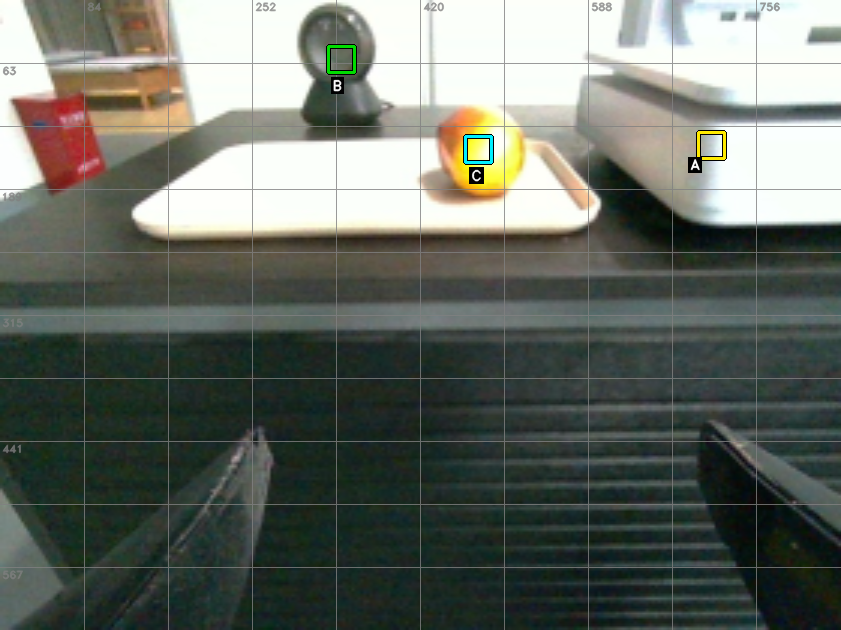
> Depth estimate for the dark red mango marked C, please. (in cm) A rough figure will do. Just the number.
37
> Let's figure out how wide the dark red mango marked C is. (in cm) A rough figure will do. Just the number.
6
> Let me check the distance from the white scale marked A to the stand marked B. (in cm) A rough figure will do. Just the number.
50
